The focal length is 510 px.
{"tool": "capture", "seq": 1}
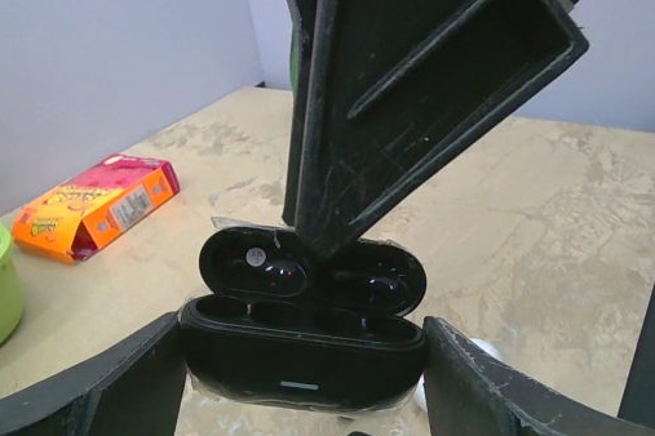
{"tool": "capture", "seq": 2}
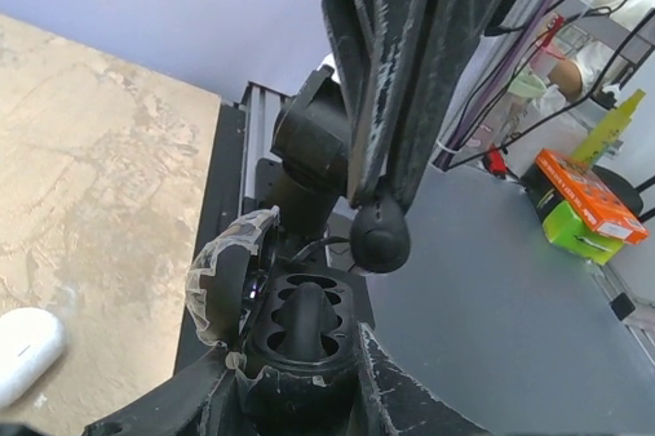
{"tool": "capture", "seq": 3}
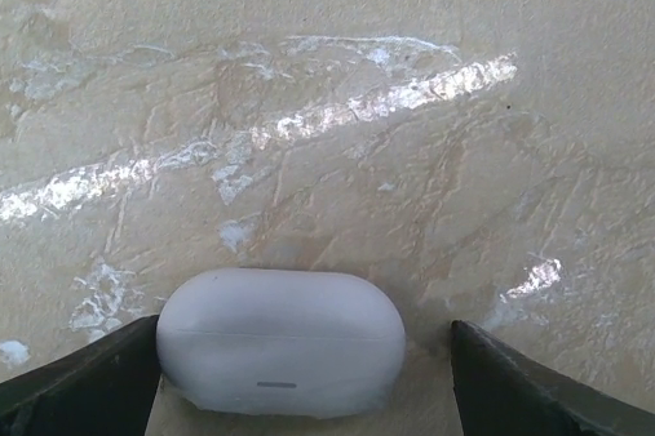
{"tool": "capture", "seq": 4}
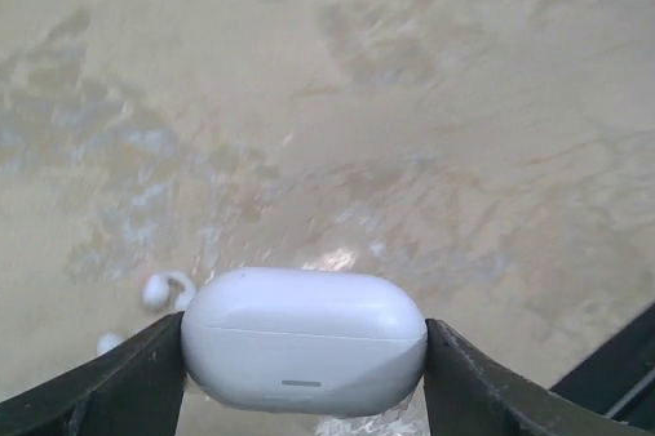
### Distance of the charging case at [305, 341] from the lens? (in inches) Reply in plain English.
The camera depth at the charging case at [305, 341] is 5.0 in.

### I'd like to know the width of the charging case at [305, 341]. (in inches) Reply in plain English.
The charging case at [305, 341] measures 1.5 in across.

